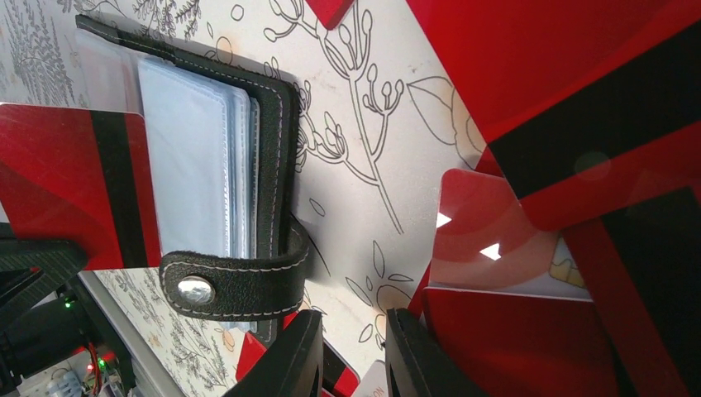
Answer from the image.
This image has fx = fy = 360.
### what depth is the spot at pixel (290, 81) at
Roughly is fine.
Close to 10cm.

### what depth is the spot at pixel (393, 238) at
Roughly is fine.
Close to 9cm.

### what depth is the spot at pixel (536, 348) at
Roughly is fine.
Close to 7cm.

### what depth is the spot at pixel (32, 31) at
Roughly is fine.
Close to 24cm.

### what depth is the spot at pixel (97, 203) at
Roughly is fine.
Close to 15cm.

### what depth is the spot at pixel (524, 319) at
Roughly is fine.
Close to 7cm.

